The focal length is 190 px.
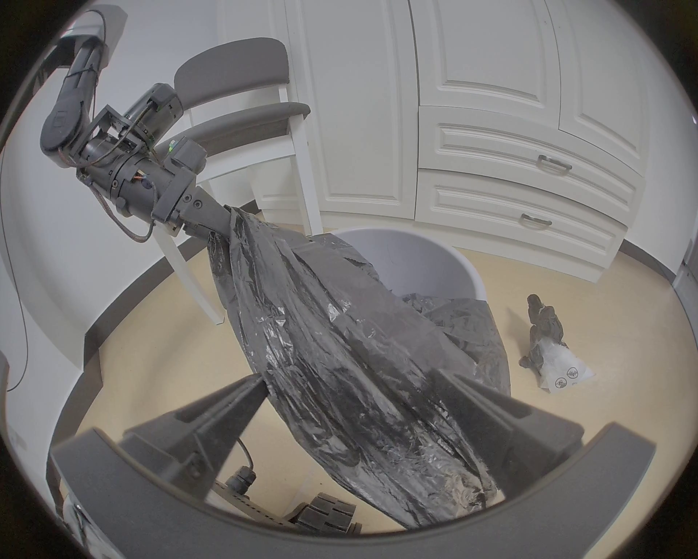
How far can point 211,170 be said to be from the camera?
0.847ft

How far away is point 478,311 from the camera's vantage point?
0.441ft

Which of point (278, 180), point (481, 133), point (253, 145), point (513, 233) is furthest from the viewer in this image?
point (278, 180)

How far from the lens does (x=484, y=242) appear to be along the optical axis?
56.4 cm

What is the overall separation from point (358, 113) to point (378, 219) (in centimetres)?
37.5

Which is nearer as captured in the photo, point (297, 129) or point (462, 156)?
point (297, 129)

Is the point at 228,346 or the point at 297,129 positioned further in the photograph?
the point at 228,346

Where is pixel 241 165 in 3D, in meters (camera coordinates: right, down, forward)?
(-0.191, -0.204, 0.275)

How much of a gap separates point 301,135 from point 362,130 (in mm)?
328

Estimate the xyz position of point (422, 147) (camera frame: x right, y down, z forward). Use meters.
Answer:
(0.212, -0.382, 0.456)

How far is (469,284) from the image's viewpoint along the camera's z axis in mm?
175

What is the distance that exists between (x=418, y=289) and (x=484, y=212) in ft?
1.485

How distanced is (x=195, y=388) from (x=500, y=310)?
2.528ft

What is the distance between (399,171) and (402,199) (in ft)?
0.317

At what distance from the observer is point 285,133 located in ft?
0.928

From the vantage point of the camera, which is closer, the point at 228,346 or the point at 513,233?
the point at 228,346

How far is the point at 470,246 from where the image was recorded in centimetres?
59.9

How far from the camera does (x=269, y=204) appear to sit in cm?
87.5

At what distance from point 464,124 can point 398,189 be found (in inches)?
11.21

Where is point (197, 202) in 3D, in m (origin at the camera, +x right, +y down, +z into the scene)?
(-0.122, -0.063, 0.120)

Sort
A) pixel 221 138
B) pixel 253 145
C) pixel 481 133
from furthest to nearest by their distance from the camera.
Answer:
pixel 481 133, pixel 253 145, pixel 221 138

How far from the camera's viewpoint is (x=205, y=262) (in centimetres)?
74.1

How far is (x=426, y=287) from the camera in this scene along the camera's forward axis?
256 millimetres
